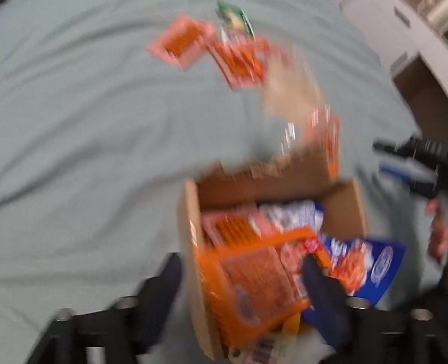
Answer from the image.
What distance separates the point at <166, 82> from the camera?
around 27.3 cm
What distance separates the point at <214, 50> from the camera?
around 31.4 cm
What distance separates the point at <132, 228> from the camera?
around 20.3 cm
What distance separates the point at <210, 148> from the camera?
around 25.6 cm
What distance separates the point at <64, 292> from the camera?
around 16.1 cm
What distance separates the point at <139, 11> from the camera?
around 31.8 cm
